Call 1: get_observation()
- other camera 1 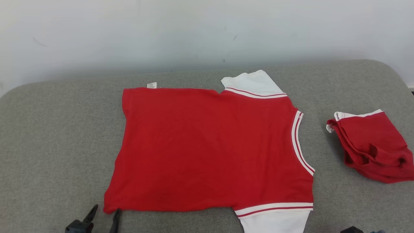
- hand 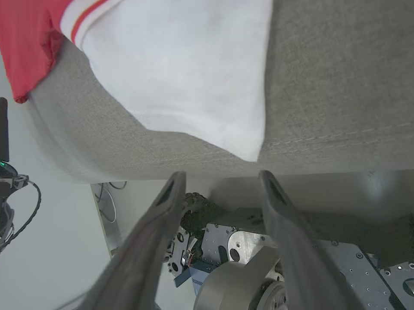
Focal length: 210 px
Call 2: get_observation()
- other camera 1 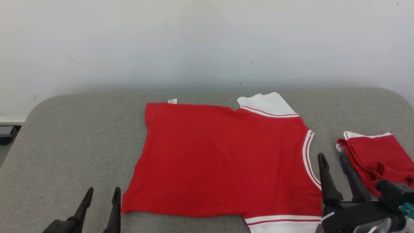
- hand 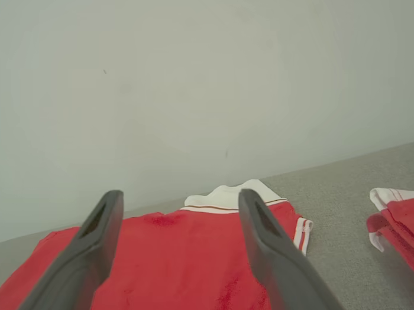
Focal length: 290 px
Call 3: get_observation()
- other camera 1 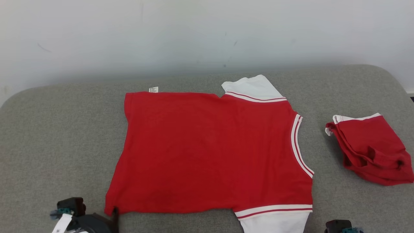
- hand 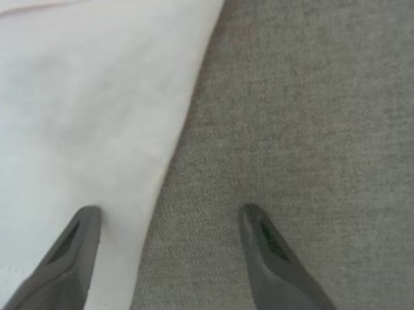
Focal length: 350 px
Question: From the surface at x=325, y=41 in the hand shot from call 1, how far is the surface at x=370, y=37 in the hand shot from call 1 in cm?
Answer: Roughly 1.4 centimeters.

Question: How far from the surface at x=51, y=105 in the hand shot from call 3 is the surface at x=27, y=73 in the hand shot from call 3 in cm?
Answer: Roughly 1.1 centimeters.

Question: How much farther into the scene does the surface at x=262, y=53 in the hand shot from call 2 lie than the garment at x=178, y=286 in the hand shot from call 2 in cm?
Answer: Roughly 23.7 centimeters.

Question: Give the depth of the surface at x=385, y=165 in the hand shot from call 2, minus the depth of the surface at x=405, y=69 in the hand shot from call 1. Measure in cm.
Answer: 33.4 centimeters.

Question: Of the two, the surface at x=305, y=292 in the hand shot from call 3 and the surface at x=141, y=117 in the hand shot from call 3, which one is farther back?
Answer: The surface at x=141, y=117 in the hand shot from call 3.

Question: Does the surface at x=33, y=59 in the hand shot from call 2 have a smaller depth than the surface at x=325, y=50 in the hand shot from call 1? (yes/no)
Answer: No.

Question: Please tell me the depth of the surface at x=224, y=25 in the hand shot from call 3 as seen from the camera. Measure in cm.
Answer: Roughly 10.0 centimeters.

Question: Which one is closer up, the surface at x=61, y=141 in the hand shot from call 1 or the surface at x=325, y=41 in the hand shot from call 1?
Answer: The surface at x=325, y=41 in the hand shot from call 1.

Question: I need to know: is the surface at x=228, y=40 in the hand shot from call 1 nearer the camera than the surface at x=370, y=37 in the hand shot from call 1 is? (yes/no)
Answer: No.

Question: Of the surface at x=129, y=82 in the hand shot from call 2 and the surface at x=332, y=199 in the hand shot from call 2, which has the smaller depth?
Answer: The surface at x=332, y=199 in the hand shot from call 2.

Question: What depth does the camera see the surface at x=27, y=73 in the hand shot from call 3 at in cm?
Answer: Roughly 9.5 centimeters.

